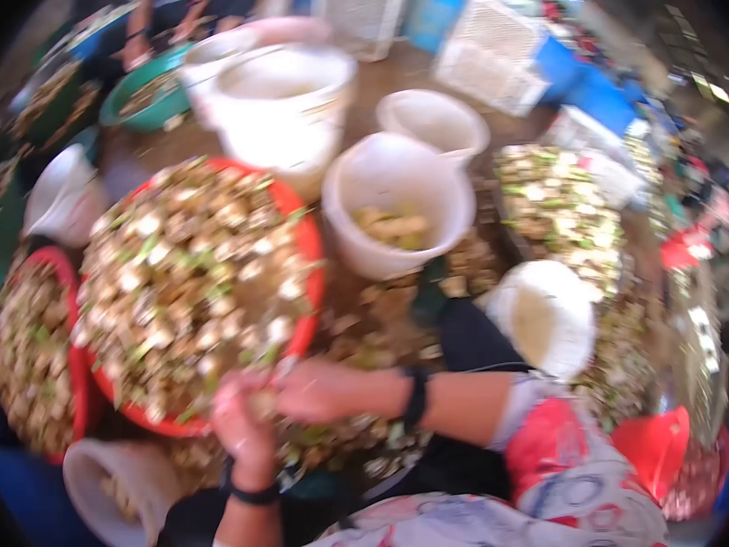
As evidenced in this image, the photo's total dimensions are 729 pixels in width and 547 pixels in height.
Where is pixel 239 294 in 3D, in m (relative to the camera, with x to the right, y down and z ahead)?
(-0.229, 0.038, 0.477)

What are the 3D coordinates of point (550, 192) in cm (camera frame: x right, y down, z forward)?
(57.0, -25.3, 70.1)

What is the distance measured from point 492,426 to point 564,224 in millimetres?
683

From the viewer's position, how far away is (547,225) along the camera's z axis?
0.654 meters

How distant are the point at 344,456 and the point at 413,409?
1.371 feet

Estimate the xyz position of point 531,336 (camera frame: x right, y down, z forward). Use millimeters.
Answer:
(456, 172, 659)

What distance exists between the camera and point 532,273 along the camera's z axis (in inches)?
23.81

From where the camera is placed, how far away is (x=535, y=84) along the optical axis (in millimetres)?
999

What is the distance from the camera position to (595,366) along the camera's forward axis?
69.7 centimetres

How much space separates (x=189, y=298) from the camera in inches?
16.63

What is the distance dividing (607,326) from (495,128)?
44.62 inches

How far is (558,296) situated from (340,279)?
564 mm

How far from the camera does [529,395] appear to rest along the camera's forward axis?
0.225m

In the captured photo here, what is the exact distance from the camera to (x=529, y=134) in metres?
1.197

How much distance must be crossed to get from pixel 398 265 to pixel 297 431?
424 millimetres

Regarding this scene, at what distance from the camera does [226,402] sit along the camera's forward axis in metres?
0.221

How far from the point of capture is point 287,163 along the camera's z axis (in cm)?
58.3
